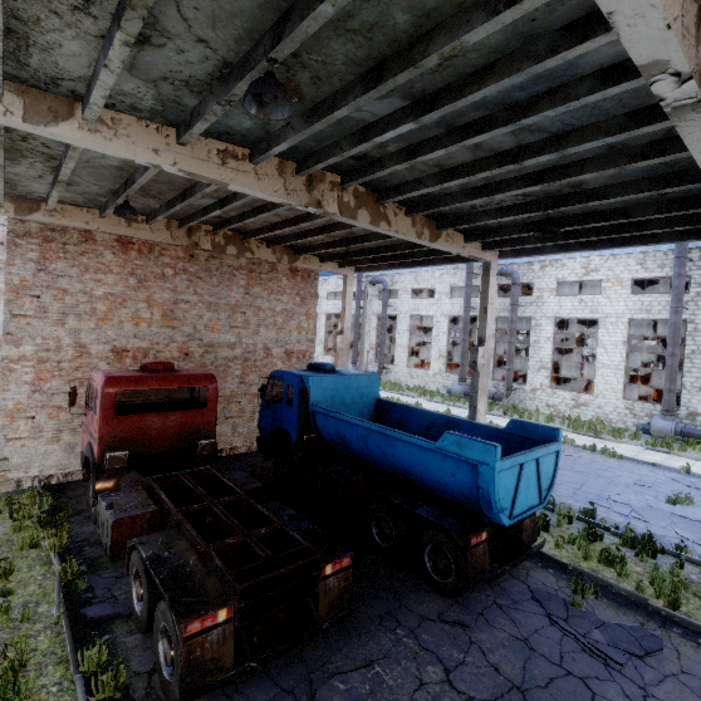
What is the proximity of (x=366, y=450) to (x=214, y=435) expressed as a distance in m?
4.34

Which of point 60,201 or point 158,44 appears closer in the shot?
point 158,44

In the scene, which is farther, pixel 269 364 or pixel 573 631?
pixel 269 364

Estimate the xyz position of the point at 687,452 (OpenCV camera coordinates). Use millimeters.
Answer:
(17007, 5125, 20576)

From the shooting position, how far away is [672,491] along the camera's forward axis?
586 inches

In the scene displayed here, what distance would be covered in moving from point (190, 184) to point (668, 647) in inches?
518

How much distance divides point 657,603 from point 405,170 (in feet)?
33.5

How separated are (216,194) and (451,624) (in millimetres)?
10690

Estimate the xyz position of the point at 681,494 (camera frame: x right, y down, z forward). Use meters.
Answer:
(11.03, 4.77, 13.64)

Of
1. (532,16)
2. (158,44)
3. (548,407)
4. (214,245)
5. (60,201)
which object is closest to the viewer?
(532,16)

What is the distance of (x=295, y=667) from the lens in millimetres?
6270

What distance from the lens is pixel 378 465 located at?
33.9 feet

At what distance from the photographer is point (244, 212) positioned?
11934mm

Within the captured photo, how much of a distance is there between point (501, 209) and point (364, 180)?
3.47 m

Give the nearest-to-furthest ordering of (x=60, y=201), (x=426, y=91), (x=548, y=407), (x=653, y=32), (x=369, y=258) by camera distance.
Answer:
(x=653, y=32) < (x=426, y=91) < (x=60, y=201) < (x=369, y=258) < (x=548, y=407)

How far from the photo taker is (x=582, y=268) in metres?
27.3

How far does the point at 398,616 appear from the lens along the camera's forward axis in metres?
7.53

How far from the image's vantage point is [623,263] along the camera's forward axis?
83.7 feet

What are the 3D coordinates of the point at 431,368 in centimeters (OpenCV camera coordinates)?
(740, 160, 3690)

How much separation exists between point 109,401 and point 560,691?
33.4 feet

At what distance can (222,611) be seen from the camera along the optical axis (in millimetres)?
5374

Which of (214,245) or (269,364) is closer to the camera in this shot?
(214,245)

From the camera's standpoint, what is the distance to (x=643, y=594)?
864 cm
